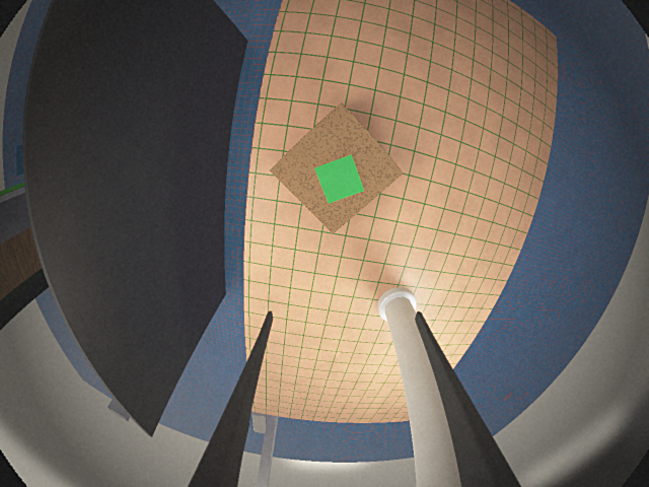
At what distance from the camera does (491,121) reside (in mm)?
359

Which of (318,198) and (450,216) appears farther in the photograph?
(450,216)

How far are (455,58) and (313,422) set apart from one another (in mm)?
2994

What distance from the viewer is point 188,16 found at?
397mm

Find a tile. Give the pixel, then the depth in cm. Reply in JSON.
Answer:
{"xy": [339, 179], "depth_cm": 35.4}

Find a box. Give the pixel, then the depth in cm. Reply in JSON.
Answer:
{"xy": [330, 148], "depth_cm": 33.8}

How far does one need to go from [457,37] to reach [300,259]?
1.874 ft

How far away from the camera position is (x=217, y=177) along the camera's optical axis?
102.4cm

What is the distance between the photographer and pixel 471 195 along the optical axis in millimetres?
424

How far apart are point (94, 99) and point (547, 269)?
260.2 cm

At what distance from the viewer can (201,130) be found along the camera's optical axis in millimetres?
759

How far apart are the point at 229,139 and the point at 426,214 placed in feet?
3.359

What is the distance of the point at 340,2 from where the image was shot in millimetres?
279

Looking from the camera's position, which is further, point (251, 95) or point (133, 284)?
point (251, 95)

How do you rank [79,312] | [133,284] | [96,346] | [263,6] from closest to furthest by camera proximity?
[79,312] < [96,346] < [133,284] < [263,6]

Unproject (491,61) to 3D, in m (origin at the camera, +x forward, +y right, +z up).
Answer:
(0.304, 0.345, 0.377)

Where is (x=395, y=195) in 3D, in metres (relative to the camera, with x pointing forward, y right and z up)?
(0.429, 0.134, 0.090)

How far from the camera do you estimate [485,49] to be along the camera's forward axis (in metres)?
0.295

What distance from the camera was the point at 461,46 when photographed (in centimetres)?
30.0
